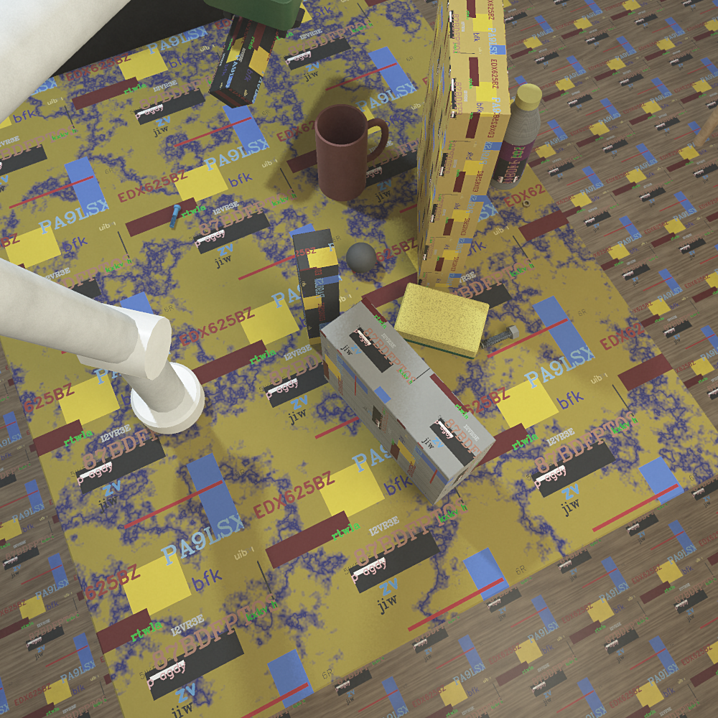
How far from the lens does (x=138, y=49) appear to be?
1054mm

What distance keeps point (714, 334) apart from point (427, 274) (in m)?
1.10

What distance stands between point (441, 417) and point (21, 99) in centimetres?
45.7

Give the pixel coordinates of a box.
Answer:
(317, 280)

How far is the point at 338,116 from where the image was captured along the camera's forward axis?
0.89m

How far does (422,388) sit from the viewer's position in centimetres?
70.0

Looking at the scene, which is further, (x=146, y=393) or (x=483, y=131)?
(x=146, y=393)

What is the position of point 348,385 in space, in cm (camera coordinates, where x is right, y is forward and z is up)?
(-1.2, 77.3, -2.9)

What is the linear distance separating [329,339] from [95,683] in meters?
1.04

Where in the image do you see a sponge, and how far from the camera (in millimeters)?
(441, 320), 858 millimeters

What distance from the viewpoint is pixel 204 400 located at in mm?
843

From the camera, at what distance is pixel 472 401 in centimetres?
84.7

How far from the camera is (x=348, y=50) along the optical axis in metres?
1.06

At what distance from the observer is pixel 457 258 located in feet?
2.75

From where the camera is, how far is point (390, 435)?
757 millimetres

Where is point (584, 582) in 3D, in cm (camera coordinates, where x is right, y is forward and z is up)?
(47.1, 143.8, -46.8)

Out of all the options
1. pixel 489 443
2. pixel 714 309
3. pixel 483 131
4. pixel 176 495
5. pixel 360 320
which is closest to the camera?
pixel 483 131

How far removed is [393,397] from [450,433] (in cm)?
6.8

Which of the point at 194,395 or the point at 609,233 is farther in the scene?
the point at 609,233
